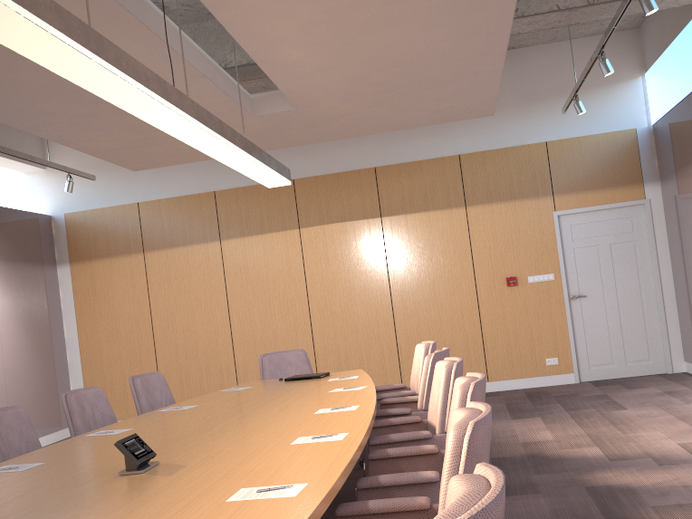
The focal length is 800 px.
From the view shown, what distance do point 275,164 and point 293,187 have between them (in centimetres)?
421

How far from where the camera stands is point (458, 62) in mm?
6350

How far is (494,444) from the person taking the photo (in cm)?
675

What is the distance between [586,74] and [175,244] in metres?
5.73

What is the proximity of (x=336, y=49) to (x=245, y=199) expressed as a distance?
523 centimetres

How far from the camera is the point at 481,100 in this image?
7.76m

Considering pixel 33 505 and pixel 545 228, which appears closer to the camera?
pixel 33 505

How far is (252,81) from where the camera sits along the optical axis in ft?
33.5

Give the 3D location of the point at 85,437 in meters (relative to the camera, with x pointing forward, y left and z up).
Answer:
(4.54, 1.49, -1.02)

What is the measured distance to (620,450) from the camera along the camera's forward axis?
19.5 feet

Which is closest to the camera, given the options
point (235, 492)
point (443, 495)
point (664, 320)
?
point (443, 495)

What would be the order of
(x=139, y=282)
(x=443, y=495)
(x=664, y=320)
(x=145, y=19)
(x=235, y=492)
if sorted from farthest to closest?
(x=139, y=282) > (x=664, y=320) > (x=145, y=19) > (x=235, y=492) > (x=443, y=495)

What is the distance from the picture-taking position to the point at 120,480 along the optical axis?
308cm

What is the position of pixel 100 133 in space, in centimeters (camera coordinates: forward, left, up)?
(714, 218, 112)

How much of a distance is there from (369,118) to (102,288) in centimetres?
499

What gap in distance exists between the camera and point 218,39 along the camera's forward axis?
26.0ft

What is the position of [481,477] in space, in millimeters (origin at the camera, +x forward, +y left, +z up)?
(1624, -275, -443)

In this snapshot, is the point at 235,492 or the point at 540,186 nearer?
the point at 235,492

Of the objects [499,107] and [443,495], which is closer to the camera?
[443,495]

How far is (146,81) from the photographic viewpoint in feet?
12.2

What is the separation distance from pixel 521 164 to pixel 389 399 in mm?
5411

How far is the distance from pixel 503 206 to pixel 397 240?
1402 millimetres

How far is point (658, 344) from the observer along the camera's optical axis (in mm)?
9928
